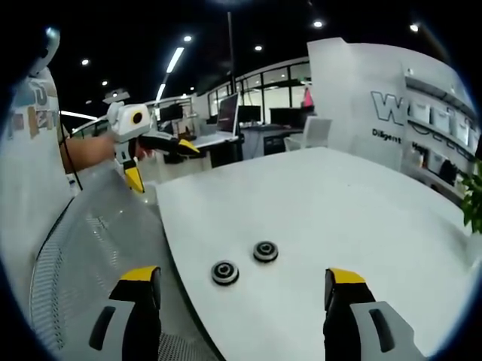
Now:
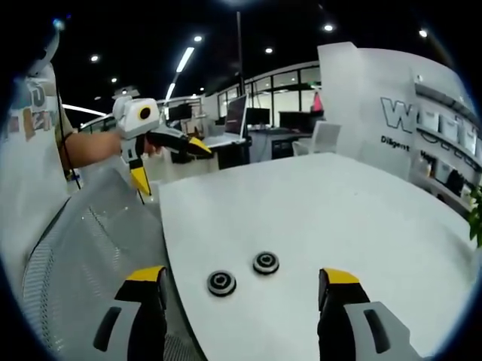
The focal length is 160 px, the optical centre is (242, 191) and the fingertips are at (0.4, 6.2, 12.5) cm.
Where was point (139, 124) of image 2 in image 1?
[132, 128]
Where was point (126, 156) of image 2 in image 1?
[120, 157]
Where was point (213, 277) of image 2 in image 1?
[217, 267]
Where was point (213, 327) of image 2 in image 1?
[220, 315]
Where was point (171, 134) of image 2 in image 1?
[161, 137]
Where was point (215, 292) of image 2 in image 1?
[219, 281]
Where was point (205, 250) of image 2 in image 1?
[206, 243]
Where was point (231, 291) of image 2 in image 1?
[235, 280]
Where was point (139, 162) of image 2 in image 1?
[133, 163]
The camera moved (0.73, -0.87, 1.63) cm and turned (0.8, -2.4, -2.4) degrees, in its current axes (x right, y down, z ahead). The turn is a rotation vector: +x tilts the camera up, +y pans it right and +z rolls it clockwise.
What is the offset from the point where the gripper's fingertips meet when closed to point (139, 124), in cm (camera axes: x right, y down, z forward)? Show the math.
Match in image 1: (132, 128)
Lens distortion: too large to triangulate
Depth ≈ 21.5 cm
Right of the camera ≈ -17.7 cm
Down from the camera ≈ -11.6 cm
From the fingertips = (right, down, depth) - fingertips = (-17.7, -11.6, 21.5) - (0.4, 6.2, 12.5) = (-18.1, -17.8, 9.0) cm
Between the fingers? no
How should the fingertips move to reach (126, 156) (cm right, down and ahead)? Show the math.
Match in image 1: (120, 157)
Lens distortion: too large to triangulate
Depth ≈ 21.5 cm
Right of the camera ≈ -19.9 cm
Down from the camera ≈ -6.1 cm
From the fingertips = (right, down, depth) - fingertips = (-19.9, -6.1, 21.5) - (0.4, 6.2, 12.5) = (-20.3, -12.3, 9.0) cm
Between the fingers? no
